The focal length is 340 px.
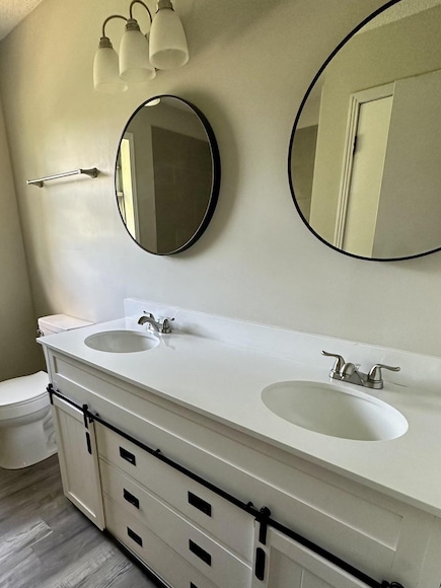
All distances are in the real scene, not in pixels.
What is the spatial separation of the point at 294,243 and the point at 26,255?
7.28 ft

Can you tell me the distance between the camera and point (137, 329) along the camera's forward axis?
1.66 meters

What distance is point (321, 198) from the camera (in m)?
1.19

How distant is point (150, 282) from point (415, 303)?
1156mm

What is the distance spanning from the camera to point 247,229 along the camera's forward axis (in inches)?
54.4

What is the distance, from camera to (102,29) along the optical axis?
1.62 m

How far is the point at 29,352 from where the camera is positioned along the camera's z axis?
265 cm

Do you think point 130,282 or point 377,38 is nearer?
point 377,38

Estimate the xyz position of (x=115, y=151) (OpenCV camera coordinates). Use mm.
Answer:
(-548, -697, 1799)

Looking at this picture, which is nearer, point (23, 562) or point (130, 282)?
point (23, 562)

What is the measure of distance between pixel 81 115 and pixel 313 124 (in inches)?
52.9

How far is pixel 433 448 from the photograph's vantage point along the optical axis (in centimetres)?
75

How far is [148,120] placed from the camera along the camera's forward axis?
5.35 ft

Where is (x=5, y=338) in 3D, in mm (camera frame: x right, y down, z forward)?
(-1726, 365, 2513)

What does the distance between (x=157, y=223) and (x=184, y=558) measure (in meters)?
1.38

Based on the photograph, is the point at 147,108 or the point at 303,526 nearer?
the point at 303,526

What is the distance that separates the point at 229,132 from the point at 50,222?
1.49 m

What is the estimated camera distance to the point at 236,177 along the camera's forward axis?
140 centimetres

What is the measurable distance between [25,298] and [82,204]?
113 cm

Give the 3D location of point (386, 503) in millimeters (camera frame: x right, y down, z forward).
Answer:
(319, 409, 627)

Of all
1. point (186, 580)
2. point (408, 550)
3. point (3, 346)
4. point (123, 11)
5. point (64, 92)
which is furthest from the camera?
point (3, 346)

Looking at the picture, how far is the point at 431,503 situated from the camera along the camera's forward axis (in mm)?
574

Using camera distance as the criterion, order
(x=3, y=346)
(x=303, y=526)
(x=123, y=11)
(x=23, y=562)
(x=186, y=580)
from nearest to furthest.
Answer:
(x=303, y=526), (x=186, y=580), (x=23, y=562), (x=123, y=11), (x=3, y=346)
